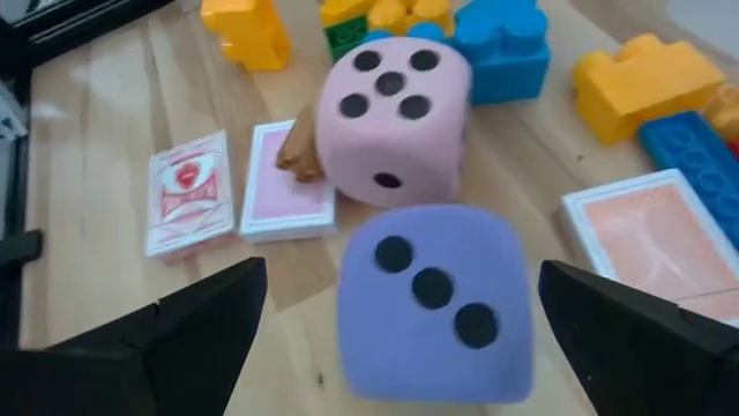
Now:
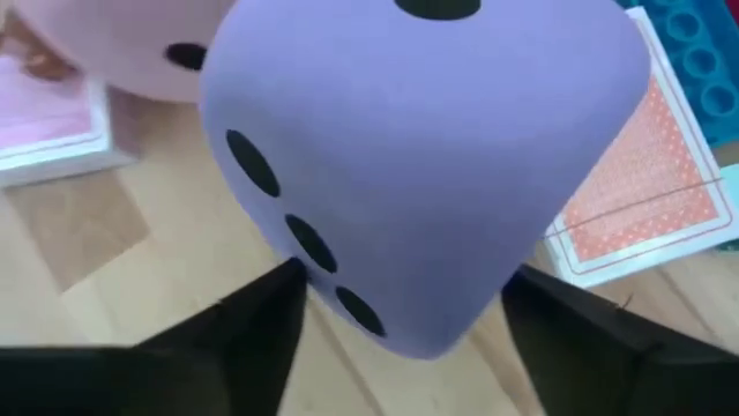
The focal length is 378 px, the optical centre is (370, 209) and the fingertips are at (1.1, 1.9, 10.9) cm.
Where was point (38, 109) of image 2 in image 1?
[298, 198]
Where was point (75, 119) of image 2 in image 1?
[316, 205]
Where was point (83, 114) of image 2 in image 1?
[321, 203]
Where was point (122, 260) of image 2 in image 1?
[319, 297]
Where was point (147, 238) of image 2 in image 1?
[336, 284]
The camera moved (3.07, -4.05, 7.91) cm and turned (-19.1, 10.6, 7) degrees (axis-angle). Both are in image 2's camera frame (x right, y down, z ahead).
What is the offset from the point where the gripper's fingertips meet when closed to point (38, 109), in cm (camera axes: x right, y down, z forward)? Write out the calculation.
In image 1: (298, 198)
Lens distortion: small
Without the rotation = (298, 198) rotated by (19.1, -10.6, -7) degrees = (205, 76)
Shift in x = 205 - 38 = 167 px
Pixels from centre = 205 - 370 = -165 px
Depth = (focal length × move right - pixels from centre × move ahead) / shift = (378 × 3.07 - (-165) × 7.91) / 167 = (1160.46 - (-1305.15)) / 167 = 2465.61 / 167 = 14.8 cm
Right of the camera ≈ -13.2 cm
Down from the camera ≈ -4.0 cm
From the fingertips = (right, down, depth) - fingertips = (-13.2, -4.0, 14.8) - (1.1, 1.9, 10.9) = (-14.3, -5.9, 3.9) cm
If I closed now, would that point be between the fingertips? no
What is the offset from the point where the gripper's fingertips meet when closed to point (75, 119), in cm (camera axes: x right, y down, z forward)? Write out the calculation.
In image 1: (316, 205)
Lens distortion: small
Without the rotation = (316, 205) rotated by (19.1, -10.6, -7) degrees = (227, 82)
Shift in x = 227 - 75 = 152 px
Pixels from centre = 227 - 370 = -143 px
Depth = (focal length × move right - pixels from centre × move ahead) / shift = (378 × 3.07 - (-143) × 7.91) / 152 = (1160.46 - (-1131.13)) / 152 = 2291.59 / 152 = 15.1 cm
Right of the camera = (x - centre x) × depth / focal length = (75 - 370) × 15.1 / 378 = -11.8 cm
Down from the camera = (y - centre y) × depth / focal length = (119 - 209) × 15.1 / 378 = -3.6 cm
From the fingertips = (right, down, depth) - fingertips = (-11.8, -3.6, 15.1) - (1.1, 1.9, 10.9) = (-12.9, -5.5, 4.2) cm
If I closed now, would that point be between the fingertips? no
